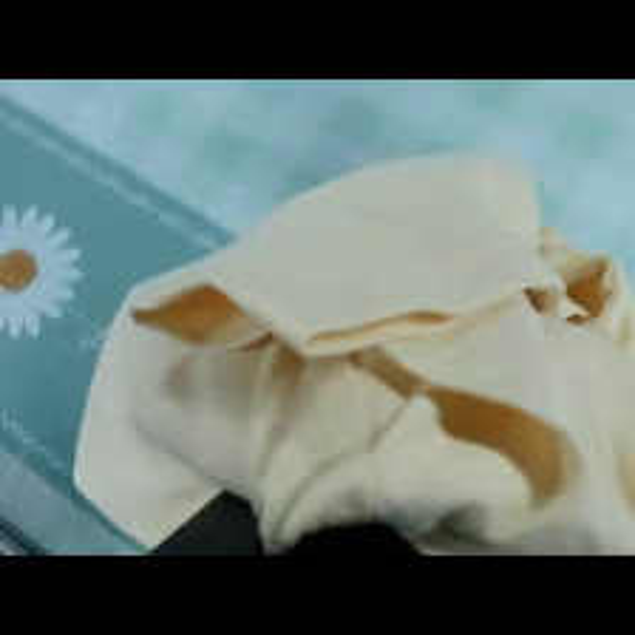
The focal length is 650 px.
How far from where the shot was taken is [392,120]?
0.544 metres

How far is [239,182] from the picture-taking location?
556 millimetres

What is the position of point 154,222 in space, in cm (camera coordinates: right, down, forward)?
(-10.6, -11.4, 56.7)

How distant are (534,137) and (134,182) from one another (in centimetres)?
33.6

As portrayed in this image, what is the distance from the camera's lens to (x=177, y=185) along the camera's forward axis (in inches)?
22.34

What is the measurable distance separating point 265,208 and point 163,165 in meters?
0.104

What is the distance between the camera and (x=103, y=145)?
588mm

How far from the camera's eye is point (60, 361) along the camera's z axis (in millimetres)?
568

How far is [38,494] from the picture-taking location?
0.559 metres

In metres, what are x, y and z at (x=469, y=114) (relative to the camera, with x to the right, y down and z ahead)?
(0.158, -0.195, 0.532)

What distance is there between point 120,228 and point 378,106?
24.5 cm

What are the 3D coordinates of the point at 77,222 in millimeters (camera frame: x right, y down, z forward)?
(-177, -117, 583)

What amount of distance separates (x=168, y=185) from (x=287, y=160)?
107mm

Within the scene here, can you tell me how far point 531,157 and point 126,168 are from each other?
0.342 meters

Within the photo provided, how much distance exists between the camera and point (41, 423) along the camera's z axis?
0.564 m

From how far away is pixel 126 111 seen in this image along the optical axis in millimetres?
590

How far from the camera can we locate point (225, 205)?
1.824ft

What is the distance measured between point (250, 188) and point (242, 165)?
0.074ft
